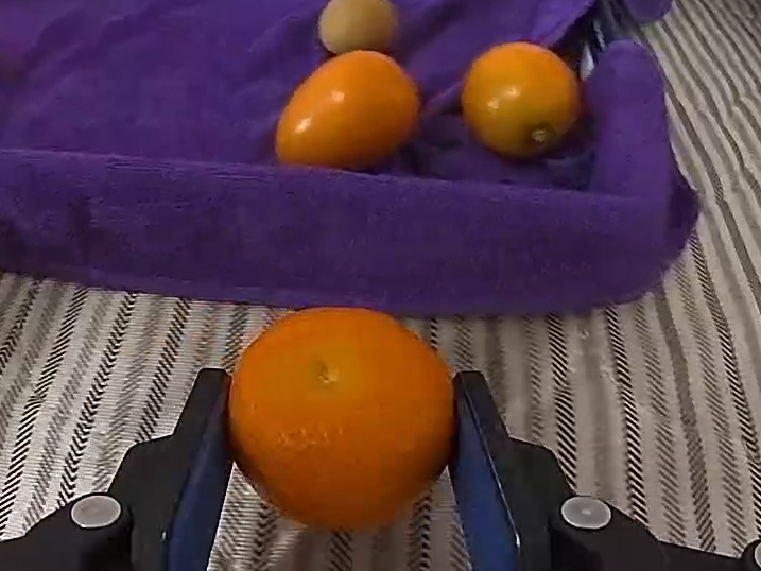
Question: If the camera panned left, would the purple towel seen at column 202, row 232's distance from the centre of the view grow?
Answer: no

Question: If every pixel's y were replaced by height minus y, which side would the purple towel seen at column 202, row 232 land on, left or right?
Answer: left

